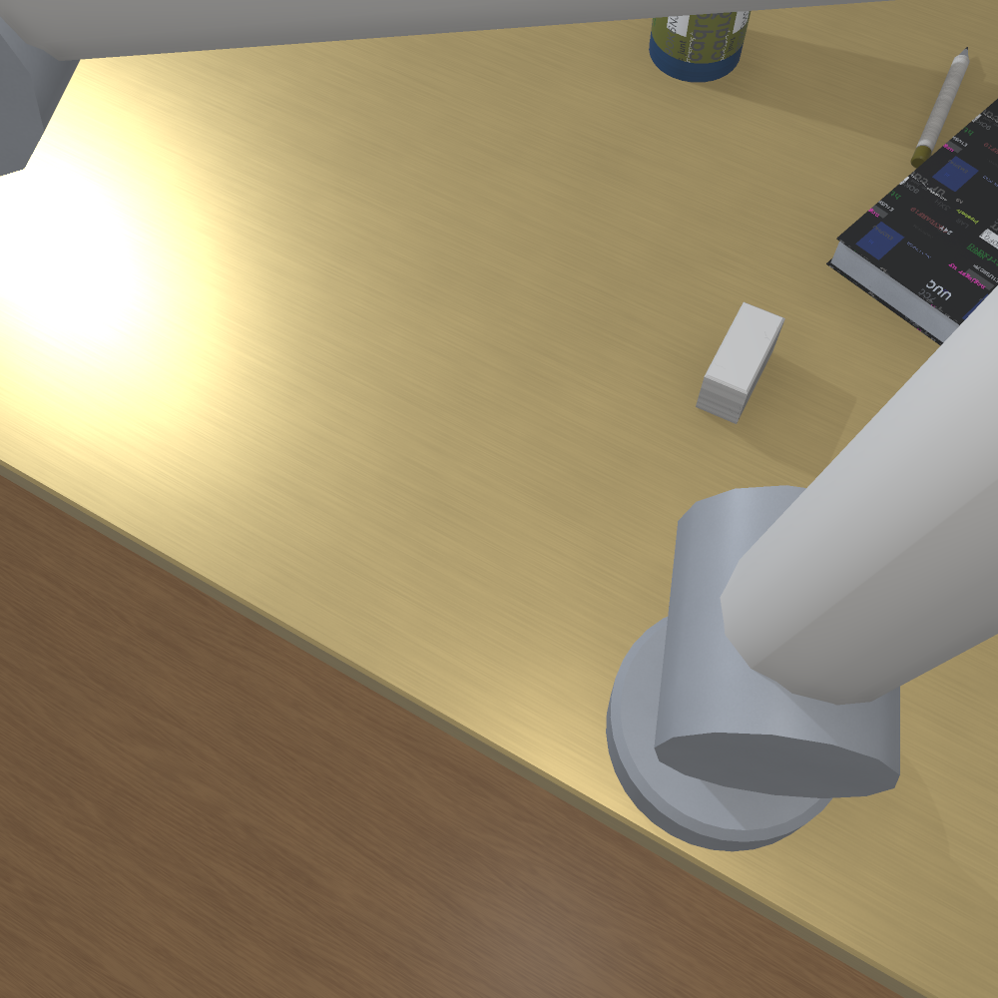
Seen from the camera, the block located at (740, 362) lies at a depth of 537 millimetres.
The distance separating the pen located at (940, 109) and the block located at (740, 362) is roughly 252 millimetres.
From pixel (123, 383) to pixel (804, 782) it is 413 millimetres.
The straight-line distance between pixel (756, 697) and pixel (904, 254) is 352 millimetres.
